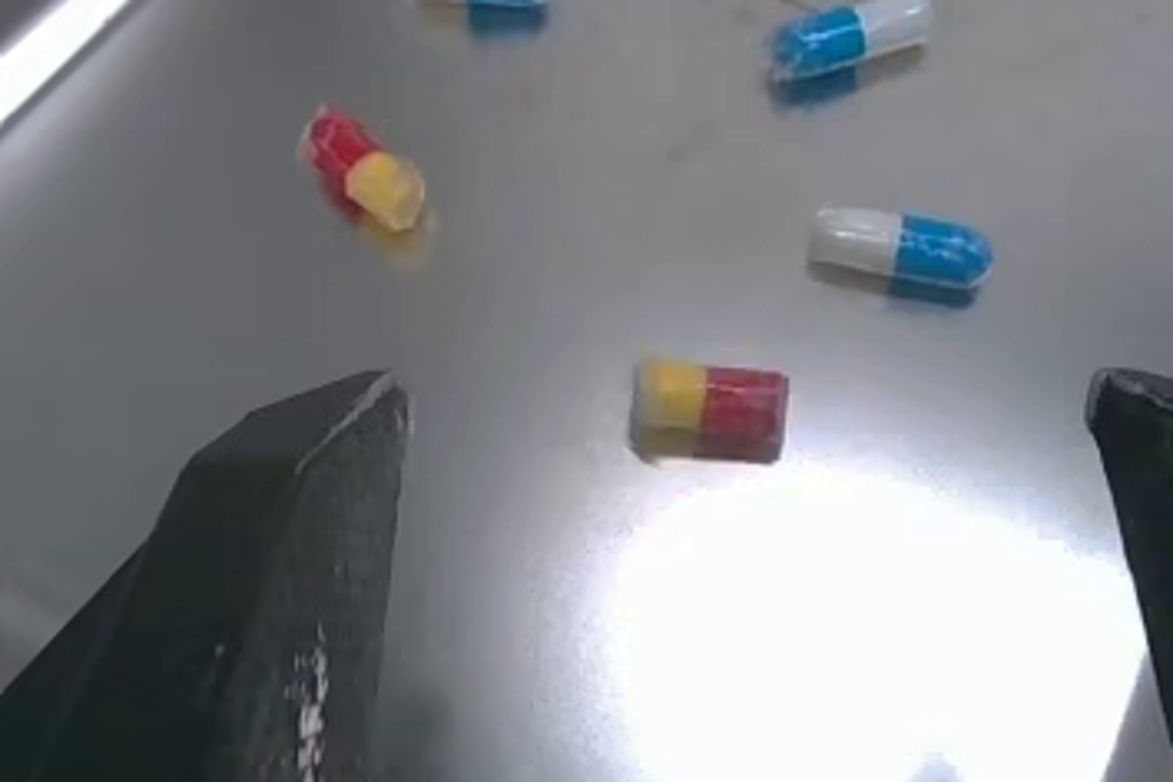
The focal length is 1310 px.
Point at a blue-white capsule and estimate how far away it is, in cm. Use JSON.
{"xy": [909, 246], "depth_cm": 15.3}
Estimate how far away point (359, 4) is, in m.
0.180
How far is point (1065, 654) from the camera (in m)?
0.129
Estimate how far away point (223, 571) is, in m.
0.070
